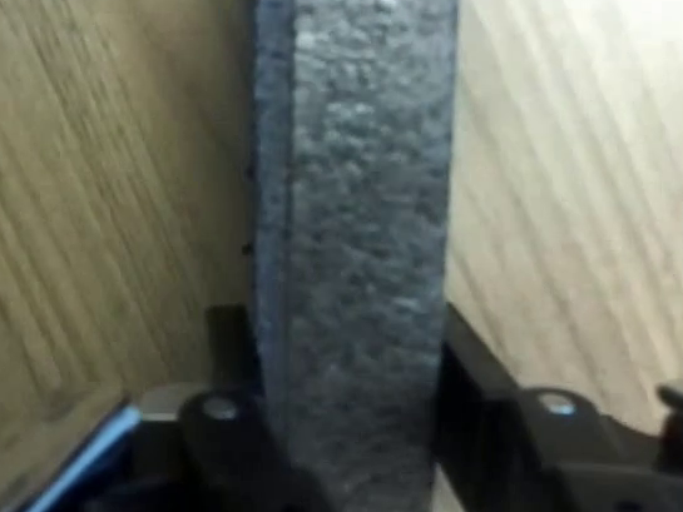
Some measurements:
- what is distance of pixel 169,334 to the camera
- 0.207 m.
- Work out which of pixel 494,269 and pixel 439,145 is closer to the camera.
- Pixel 439,145 is closest.
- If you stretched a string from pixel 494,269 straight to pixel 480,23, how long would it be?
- The distance is about 0.052 m.
